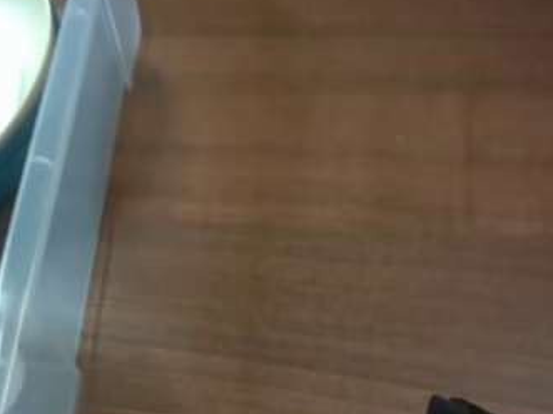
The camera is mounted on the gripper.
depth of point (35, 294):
187 mm
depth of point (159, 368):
299 mm
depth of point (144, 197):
346 mm
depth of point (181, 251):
330 mm
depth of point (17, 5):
337 mm
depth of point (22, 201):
197 mm
